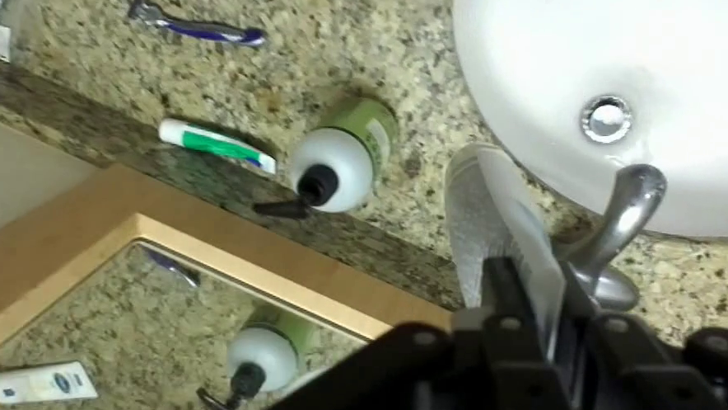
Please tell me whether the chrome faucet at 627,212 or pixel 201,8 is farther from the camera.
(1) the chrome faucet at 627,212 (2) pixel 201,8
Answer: (2) pixel 201,8
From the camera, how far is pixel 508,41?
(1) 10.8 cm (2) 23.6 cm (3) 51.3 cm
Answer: (3) 51.3 cm
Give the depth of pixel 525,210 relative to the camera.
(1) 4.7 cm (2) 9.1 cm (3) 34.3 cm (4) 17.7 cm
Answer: (4) 17.7 cm
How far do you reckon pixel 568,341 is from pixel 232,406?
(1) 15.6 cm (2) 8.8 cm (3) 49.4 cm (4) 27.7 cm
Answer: (3) 49.4 cm
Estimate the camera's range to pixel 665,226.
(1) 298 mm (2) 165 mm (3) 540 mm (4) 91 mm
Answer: (3) 540 mm
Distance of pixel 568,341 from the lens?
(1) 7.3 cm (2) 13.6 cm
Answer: (2) 13.6 cm
